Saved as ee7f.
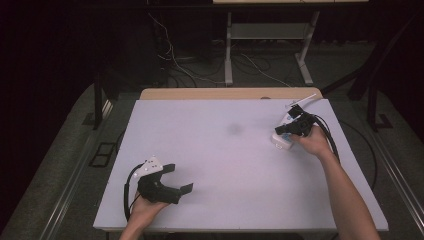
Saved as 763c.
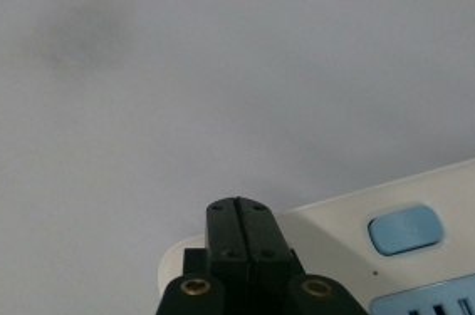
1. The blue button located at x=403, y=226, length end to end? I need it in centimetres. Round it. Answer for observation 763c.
2
